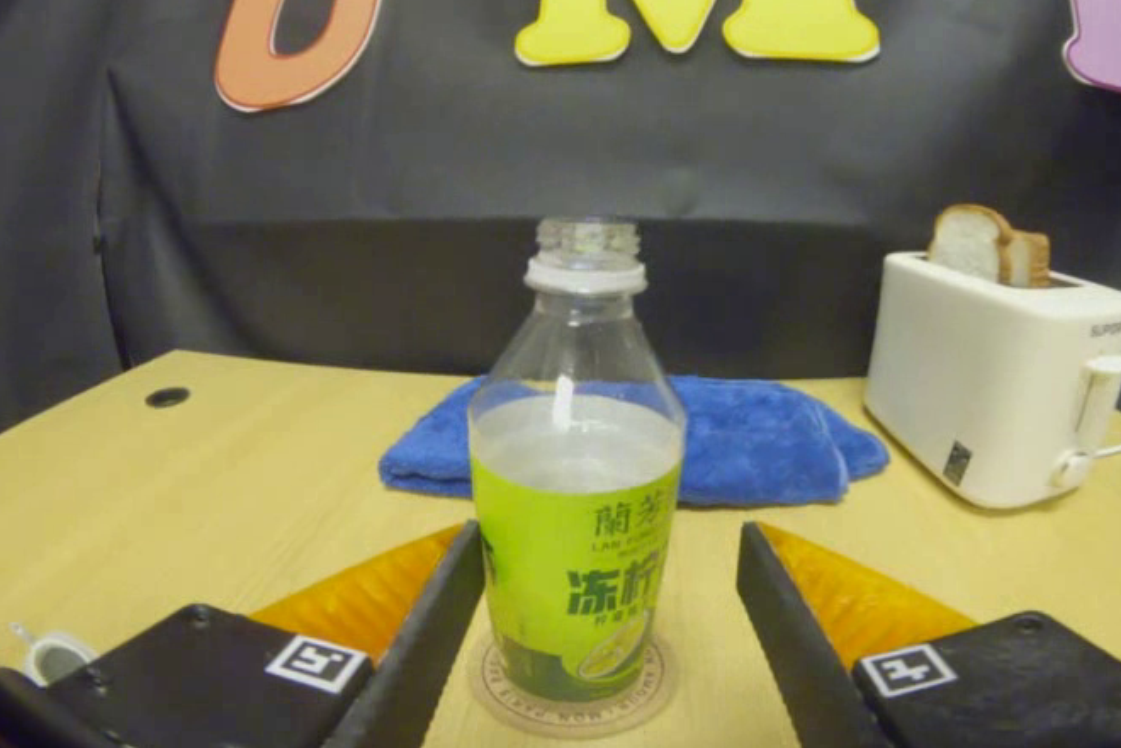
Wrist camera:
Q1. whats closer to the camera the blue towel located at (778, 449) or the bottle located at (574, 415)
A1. the bottle

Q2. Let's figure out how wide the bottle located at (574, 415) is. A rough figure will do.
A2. 5 cm

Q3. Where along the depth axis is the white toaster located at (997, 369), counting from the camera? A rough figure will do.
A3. 31 cm

